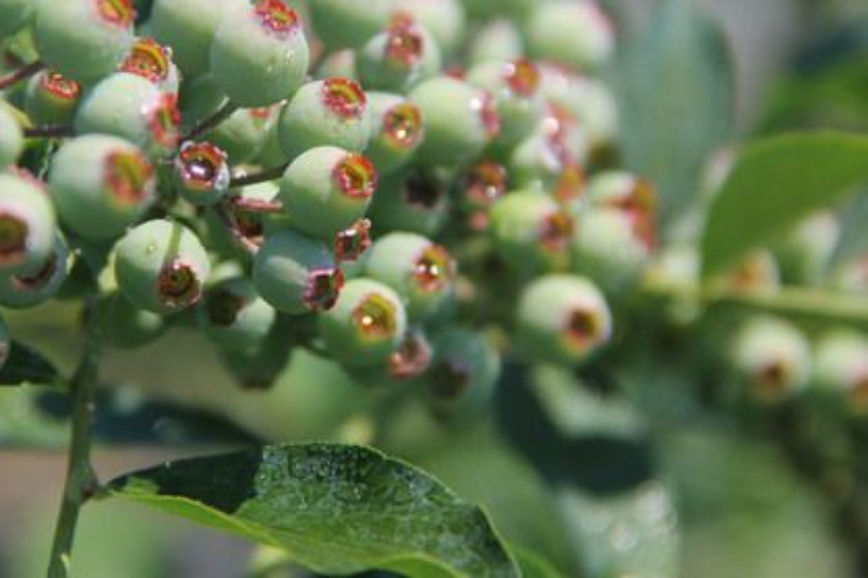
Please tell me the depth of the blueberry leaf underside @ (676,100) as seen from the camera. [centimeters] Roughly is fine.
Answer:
It's about 21 centimeters away.
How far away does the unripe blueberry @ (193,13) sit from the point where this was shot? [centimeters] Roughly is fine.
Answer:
Roughly 15 centimeters from the viewpoint.
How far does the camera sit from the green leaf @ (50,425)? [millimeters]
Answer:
It's roughly 208 millimeters from the lens.
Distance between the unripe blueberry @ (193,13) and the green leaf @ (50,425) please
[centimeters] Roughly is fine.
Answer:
I'd say 7 centimeters.
